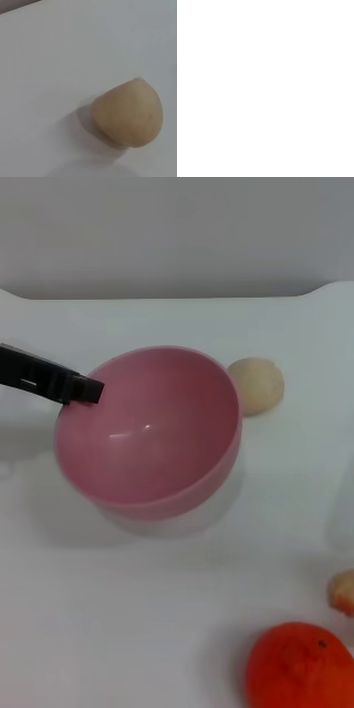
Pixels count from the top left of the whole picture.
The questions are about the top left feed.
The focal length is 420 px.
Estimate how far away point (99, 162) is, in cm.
34.2
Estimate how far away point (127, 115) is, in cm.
32.5
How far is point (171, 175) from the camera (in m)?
0.359
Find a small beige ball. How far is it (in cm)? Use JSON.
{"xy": [128, 112], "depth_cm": 32.5}
